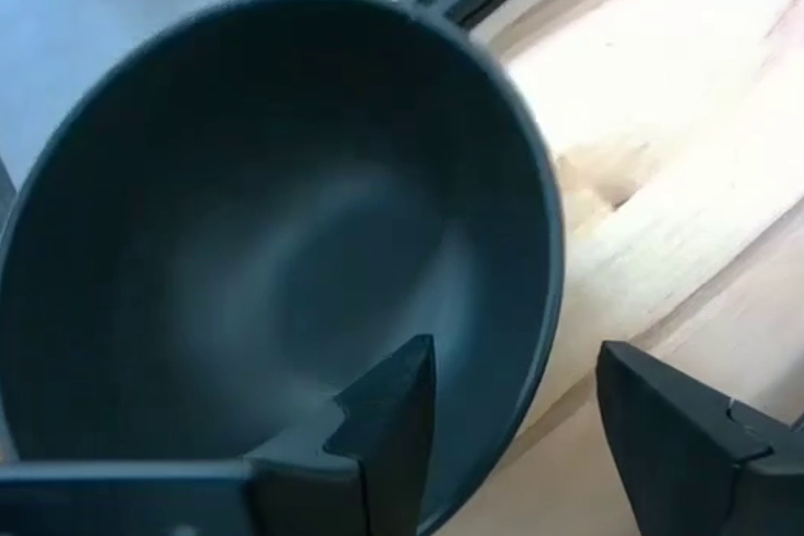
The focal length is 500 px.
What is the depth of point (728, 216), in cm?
18.6
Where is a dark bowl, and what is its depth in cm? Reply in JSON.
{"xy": [285, 211], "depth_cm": 18.9}
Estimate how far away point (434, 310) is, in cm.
17.8
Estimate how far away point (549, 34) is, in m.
0.220
